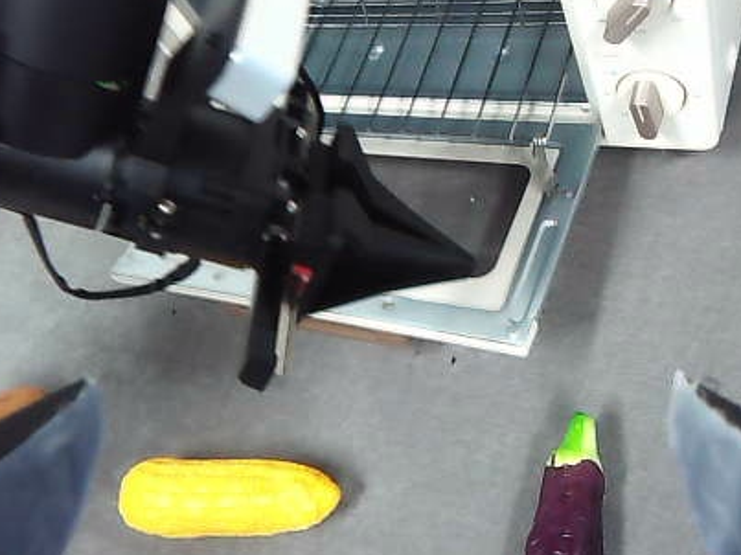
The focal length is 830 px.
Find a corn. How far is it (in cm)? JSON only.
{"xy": [171, 498], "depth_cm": 46.0}
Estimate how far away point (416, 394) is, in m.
0.490
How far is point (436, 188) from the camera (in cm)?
56.6
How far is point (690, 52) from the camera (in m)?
0.420
